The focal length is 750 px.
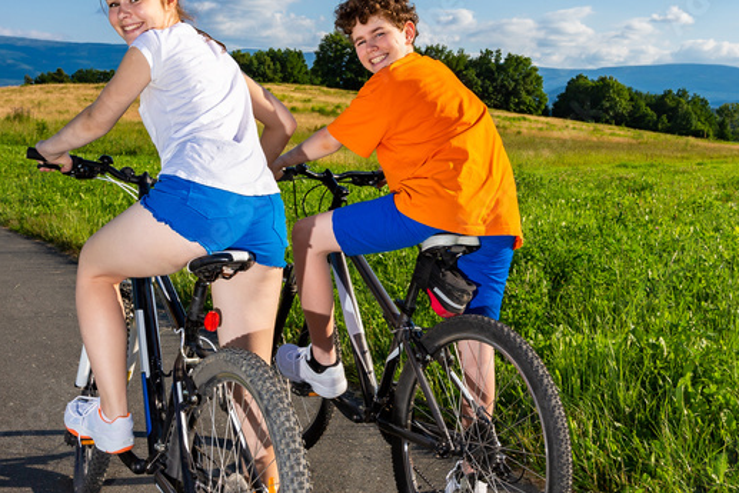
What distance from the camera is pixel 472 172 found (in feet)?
9.84

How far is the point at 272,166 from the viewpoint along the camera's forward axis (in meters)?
3.52

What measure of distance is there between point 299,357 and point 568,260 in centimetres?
354

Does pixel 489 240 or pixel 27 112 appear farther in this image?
pixel 27 112

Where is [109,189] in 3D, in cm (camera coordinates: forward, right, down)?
(1191, -415, -92)

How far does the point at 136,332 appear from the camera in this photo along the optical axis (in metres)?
3.05

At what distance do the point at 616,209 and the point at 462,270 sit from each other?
8037mm

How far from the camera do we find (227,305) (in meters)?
2.99

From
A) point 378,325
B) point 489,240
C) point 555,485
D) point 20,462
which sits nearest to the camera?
point 555,485

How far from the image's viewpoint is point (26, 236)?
34.4 ft

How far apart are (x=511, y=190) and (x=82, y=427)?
201cm

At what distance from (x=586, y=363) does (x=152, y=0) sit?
3012 mm

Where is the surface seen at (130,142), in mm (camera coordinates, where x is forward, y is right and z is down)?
(29164, -9341, -4094)

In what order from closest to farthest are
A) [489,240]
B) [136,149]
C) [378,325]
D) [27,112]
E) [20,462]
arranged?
[489,240]
[20,462]
[378,325]
[136,149]
[27,112]

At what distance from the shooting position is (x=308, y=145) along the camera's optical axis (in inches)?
134

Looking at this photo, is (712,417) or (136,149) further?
(136,149)

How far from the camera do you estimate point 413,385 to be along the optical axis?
3.01 m

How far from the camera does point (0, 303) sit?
22.9ft

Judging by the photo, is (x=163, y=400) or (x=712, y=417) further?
(x=712, y=417)

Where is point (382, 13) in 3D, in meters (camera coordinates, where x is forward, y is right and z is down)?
(3.25, 0.05, -1.02)

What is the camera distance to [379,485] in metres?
3.68

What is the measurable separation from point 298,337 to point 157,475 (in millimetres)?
1277

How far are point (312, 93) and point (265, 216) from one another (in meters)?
67.6
